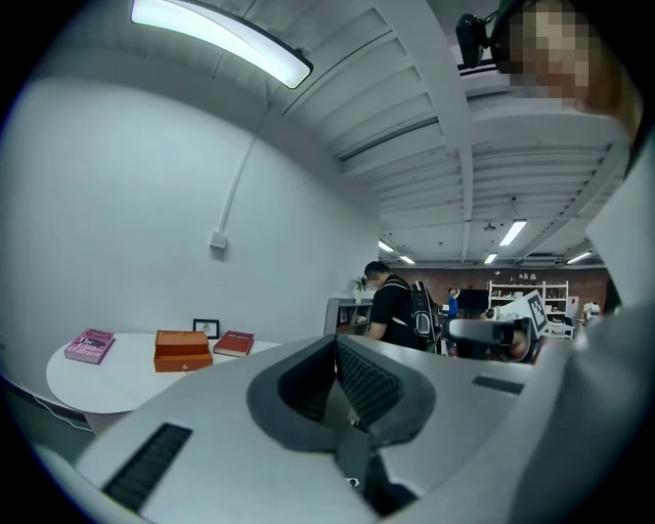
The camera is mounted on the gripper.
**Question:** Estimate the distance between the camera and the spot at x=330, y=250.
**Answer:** Maybe 149 cm.

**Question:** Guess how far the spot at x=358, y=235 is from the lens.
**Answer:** About 186 cm from the camera.

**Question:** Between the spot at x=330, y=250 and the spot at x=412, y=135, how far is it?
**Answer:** The distance is about 138 cm.

